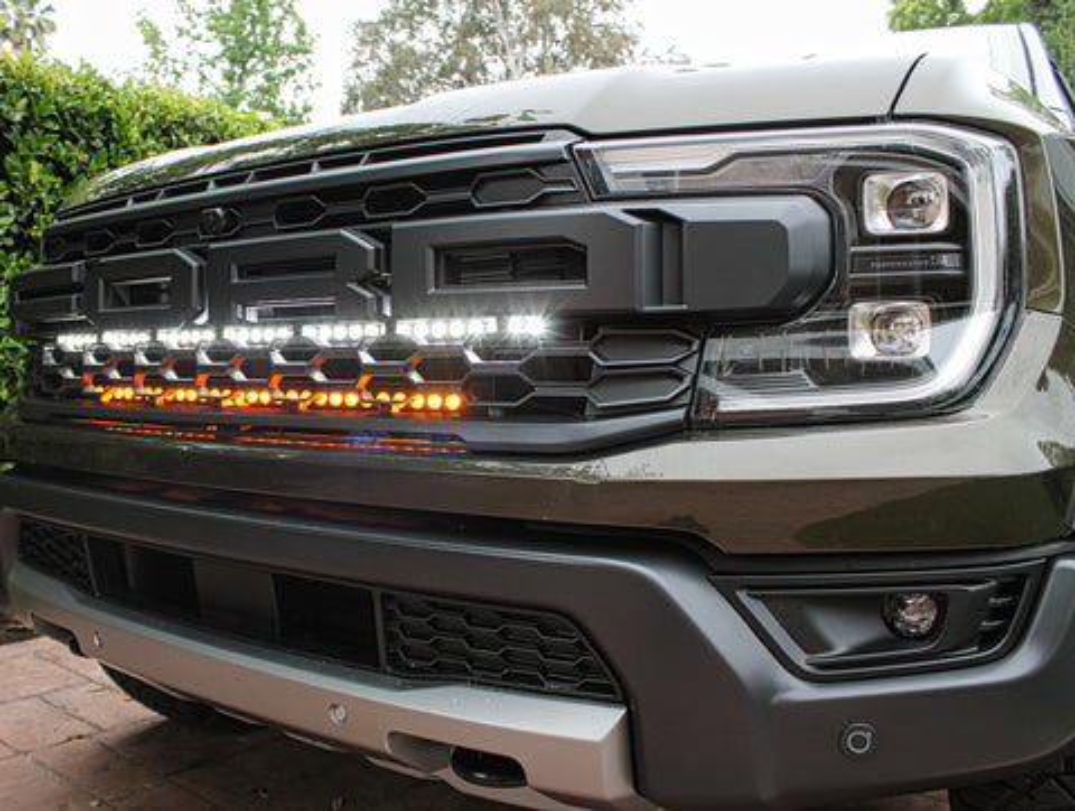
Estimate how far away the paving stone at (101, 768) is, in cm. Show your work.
Opposite edges: (33, 784), (158, 770)
True size ~ 34.8 cm
Apparent size = sqrt((158 - 33)**2 + (784 - 770)**2) = 126 px
Focal length ~ 970 px
Distance from the camera = focal length * true size / apparent size = 970 * 34.8 / 126 = 267.9 cm
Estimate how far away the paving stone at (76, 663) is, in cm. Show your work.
Opposite edges: (29, 642), (112, 689)
True size ~ 35.3 cm
Apparent size = sqrt((112 - 29)**2 + (689 - 642)**2) = 95 px
Distance from the camera = focal length * true size / apparent size = 970 * 35.3 / 95 = 360.4 cm
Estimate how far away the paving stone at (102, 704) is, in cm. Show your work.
Opposite edges: (45, 698), (159, 717)
True size ~ 37.8 cm
Apparent size = sqrt((159 - 45)**2 + (717 - 698)**2) = 116 px
Distance from the camera = focal length * true size / apparent size = 970 * 37.8 / 116 = 316.1 cm
